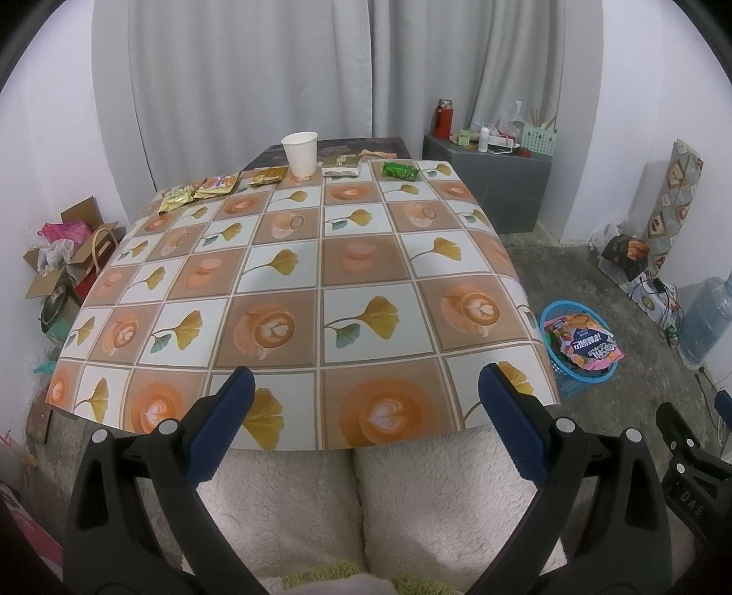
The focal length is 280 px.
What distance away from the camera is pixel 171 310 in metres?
0.268

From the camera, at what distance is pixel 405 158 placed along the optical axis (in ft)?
2.603

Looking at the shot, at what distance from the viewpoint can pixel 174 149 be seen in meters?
0.980

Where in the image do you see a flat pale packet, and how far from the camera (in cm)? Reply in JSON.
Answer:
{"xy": [342, 165], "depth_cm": 51.8}

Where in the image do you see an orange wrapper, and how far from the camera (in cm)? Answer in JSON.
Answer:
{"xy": [218, 184], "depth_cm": 51.4}

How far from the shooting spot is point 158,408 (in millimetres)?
180

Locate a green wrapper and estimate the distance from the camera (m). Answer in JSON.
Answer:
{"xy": [400, 170], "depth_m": 0.516}

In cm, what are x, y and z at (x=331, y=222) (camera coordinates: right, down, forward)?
(-5.3, -10.1, 39.6)

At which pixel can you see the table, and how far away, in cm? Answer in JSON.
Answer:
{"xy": [293, 330], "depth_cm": 25.2}

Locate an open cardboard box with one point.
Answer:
(50, 261)

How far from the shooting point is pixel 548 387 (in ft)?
0.672

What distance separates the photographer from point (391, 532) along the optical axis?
163mm

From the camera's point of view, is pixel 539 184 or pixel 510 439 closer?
pixel 510 439

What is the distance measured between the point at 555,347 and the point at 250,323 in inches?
24.78

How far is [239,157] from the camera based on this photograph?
1.099m

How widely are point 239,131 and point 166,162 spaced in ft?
1.400

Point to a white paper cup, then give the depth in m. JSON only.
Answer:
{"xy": [300, 153], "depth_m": 0.497}

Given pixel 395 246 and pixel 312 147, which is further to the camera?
pixel 312 147

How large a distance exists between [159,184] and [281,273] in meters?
1.351

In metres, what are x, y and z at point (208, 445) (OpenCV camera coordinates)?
(-0.045, 0.043, 0.061)

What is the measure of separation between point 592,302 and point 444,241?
1026mm

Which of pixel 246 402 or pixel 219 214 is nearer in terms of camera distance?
pixel 246 402

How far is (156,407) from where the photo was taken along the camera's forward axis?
180mm
